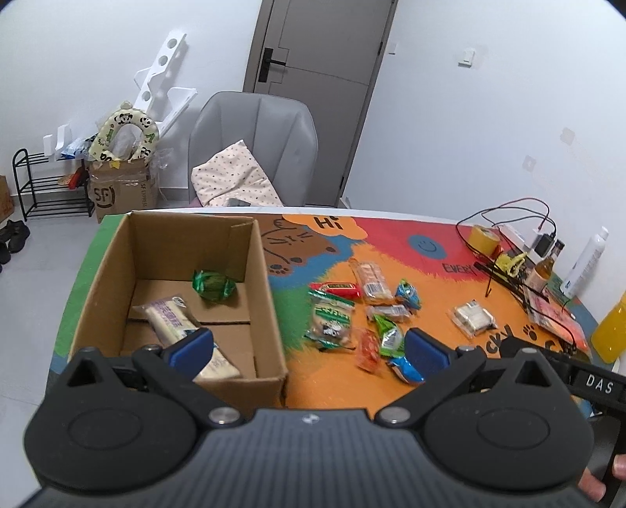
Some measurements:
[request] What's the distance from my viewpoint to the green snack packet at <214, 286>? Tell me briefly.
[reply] The depth is 30.9 cm.
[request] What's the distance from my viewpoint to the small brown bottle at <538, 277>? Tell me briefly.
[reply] The depth is 51.4 cm.
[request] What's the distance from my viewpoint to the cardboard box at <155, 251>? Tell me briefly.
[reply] The depth is 30.8 cm.
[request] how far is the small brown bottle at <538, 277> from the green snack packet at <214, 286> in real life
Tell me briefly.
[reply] Close to 66.0 cm.
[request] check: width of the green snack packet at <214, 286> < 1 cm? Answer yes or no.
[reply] no
